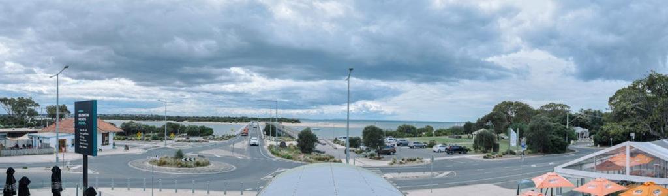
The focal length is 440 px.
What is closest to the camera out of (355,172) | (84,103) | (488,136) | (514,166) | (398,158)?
(355,172)

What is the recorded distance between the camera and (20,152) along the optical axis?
45062 millimetres

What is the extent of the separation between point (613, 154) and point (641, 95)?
26.1 m

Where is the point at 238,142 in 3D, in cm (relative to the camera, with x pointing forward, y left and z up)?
(7456, 1602, -749)

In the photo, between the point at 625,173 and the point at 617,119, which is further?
the point at 617,119

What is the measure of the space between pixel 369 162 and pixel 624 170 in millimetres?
26127

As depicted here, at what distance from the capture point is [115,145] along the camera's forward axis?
58.7m

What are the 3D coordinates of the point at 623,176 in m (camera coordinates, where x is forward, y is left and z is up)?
(19.84, -12.94, -3.48)

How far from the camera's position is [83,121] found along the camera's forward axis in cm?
1708

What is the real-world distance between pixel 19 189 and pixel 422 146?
57.6m

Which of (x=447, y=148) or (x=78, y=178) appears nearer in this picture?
(x=78, y=178)

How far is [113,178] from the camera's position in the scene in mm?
29234

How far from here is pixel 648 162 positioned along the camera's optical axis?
63.4ft

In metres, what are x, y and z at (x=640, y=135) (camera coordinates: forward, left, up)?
(66.94, -46.19, -5.64)

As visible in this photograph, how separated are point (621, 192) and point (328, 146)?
5332cm

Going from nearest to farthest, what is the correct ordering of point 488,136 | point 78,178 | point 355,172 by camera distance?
point 355,172 < point 78,178 < point 488,136

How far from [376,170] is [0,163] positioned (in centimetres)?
3116

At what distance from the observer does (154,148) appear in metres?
58.5

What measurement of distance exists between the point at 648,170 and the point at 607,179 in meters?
1.74

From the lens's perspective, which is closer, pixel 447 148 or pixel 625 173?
pixel 625 173

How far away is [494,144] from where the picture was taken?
57062 mm

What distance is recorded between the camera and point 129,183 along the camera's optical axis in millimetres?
26031

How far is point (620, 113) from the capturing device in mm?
42844
